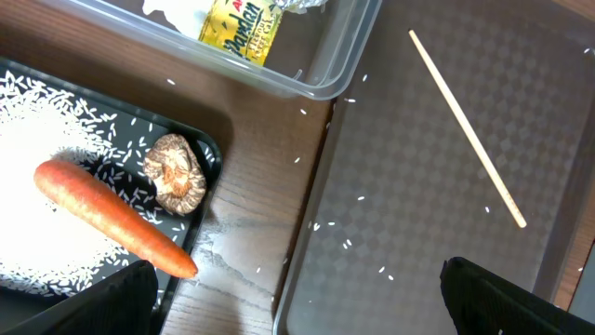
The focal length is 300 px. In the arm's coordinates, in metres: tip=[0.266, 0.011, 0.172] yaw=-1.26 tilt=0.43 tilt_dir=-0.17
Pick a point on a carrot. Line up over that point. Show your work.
Carrot: pixel (79, 194)
Going straight down, the gripper lands at: (256, 189)
Gap right in the image ≈ -0.125 m
Gap up in the image ≈ 0.006 m
Image right, in the arm's axes = (cos(yaw), sin(yaw)) = (cos(-1.26), sin(-1.26)) = (0.306, -0.952)
Image up, in the arm's axes = (-sin(yaw), cos(yaw)) = (0.952, 0.306)
Move = gap right · image right + gap up · image up = -0.125 · (0.306, -0.952) + 0.006 · (0.952, 0.306) = (-0.033, 0.121) m
New position = tip + move = (0.266, 0.011) + (-0.033, 0.121) = (0.233, 0.132) m
Distance to move = √((-0.033)² + 0.121²) = 0.125 m
Lined up before the move (within 0.02 m)? 0.125 ≥ 0.02, so no
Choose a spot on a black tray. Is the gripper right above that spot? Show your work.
Black tray: pixel (21, 305)
Going straight down, the gripper lands at: (256, 189)
Gap right in the image ≈ -0.186 m
Gap up in the image ≈ -0.087 m
Image right, in the arm's axes = (cos(yaw), sin(yaw)) = (cos(-1.26), sin(-1.26)) = (0.306, -0.952)
Image up, in the arm's axes = (-sin(yaw), cos(yaw)) = (0.952, 0.306)
Move = gap right · image right + gap up · image up = -0.186 · (0.306, -0.952) + (-0.087) · (0.952, 0.306) = (-0.140, 0.150) m
New position = tip + move = (0.266, 0.011) + (-0.140, 0.150) = (0.126, 0.161) m
Distance to move = √((-0.140)² + 0.150²) = 0.205 m
Lined up (within 0.02 m)? 0.205 ≥ 0.02, so no
